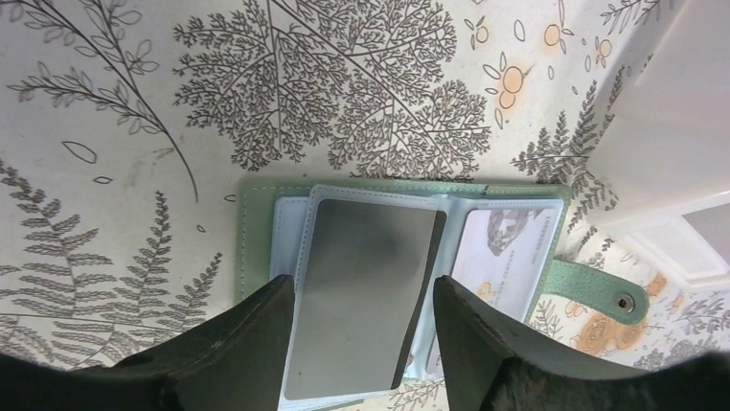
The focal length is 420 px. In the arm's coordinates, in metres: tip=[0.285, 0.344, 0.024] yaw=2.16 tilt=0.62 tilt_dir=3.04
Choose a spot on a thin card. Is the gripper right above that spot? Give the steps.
Thin card: at (506, 239)
Going straight down, the gripper lands at: (350, 271)
Error right in the picture ~ 0.079 m
Error up in the picture ~ -0.002 m
Picture right, in the arm's axes = (cos(yaw), sin(yaw)) = (cos(2.16), sin(2.16)) = (-0.556, 0.831)
Picture up, in the arm's axes = (-sin(yaw), cos(yaw)) = (-0.831, -0.556)
Move = error right * picture right + error up * picture up = 0.079 * (-0.556, 0.831) + (-0.002) * (-0.831, -0.556) = (-0.042, 0.067) m
Target = tip + move = (0.285, 0.344) + (-0.042, 0.067) = (0.243, 0.411) m
Distance to move = sqrt((-0.042)**2 + 0.067**2) = 0.079 m
Lined up (within 0.02 m)? 0.079 >= 0.02, so no
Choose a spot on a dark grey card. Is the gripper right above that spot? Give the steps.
Dark grey card: at (376, 239)
Going straight down, the gripper lands at: (350, 271)
Error right in the picture ~ 0.011 m
Error up in the picture ~ 0.012 m
Picture right, in the arm's axes = (cos(yaw), sin(yaw)) = (cos(2.16), sin(2.16)) = (-0.556, 0.831)
Picture up, in the arm's axes = (-sin(yaw), cos(yaw)) = (-0.831, -0.556)
Move = error right * picture right + error up * picture up = 0.011 * (-0.556, 0.831) + 0.012 * (-0.831, -0.556) = (-0.016, 0.002) m
Target = tip + move = (0.285, 0.344) + (-0.016, 0.002) = (0.269, 0.346) m
Distance to move = sqrt((-0.016)**2 + 0.002**2) = 0.016 m
Lined up (within 0.02 m)? 0.016 < 0.02, so yes
